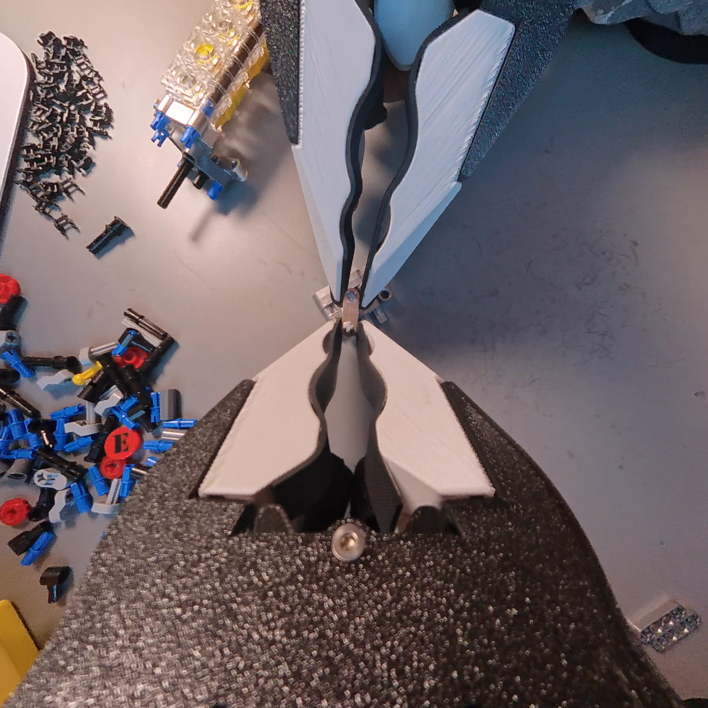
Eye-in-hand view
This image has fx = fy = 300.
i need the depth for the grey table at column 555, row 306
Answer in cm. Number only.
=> 18.0
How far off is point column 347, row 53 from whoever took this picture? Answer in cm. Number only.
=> 9.4
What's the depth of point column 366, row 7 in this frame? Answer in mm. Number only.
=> 89
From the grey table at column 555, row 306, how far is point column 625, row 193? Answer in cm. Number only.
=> 8.9
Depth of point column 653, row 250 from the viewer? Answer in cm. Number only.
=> 18.7
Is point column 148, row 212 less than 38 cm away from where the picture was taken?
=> Yes.
